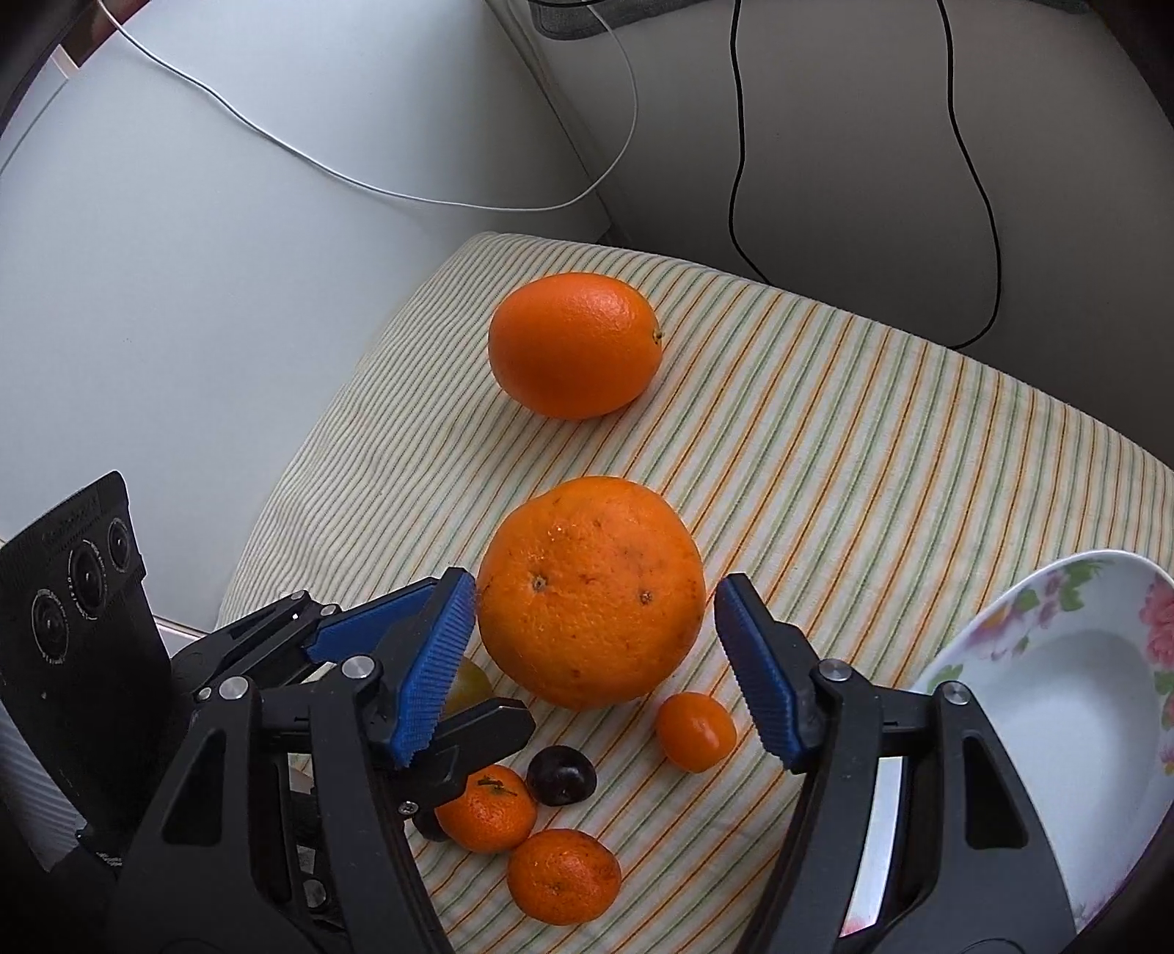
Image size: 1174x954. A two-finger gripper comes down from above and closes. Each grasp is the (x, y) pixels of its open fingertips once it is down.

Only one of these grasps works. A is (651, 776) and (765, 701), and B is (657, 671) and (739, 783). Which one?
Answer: A

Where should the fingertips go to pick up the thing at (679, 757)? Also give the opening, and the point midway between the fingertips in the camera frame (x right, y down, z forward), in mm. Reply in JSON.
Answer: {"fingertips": [[649, 789], [759, 671]], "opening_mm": 56, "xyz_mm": [38, 90, 128]}

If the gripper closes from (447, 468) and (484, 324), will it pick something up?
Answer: No

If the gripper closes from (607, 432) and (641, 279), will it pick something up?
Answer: Yes

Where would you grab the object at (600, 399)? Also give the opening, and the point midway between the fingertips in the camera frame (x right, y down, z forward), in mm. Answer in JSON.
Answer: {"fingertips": [[492, 404], [647, 291]], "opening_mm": 87, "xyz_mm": [-9, -52, 196]}

